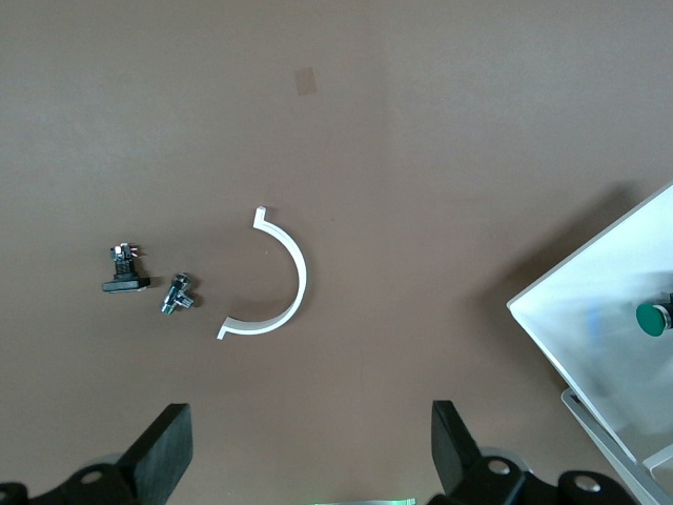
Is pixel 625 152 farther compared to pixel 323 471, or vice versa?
pixel 323 471

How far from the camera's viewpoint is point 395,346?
587mm

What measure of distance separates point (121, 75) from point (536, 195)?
548mm

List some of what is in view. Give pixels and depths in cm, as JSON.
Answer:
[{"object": "drawer", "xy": [588, 316], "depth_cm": 54.5}, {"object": "button", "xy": [652, 316], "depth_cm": 52.2}]

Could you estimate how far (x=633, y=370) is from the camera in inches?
22.07

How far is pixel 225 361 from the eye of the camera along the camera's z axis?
23.56 inches

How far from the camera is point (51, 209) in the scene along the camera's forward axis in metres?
0.547

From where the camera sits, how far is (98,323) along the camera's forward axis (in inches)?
23.12

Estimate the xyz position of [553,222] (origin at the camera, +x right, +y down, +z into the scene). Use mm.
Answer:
(283, -46, 537)

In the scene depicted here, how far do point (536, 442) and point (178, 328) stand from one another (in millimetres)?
568

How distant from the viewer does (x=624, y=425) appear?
1.676 ft

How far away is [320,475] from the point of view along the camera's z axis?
647 millimetres

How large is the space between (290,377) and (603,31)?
1.970 feet

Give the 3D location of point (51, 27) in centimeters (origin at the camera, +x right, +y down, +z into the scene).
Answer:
(-34.9, -27.7, 48.9)

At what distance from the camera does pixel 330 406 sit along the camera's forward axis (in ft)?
2.015

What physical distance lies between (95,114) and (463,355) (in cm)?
59.1
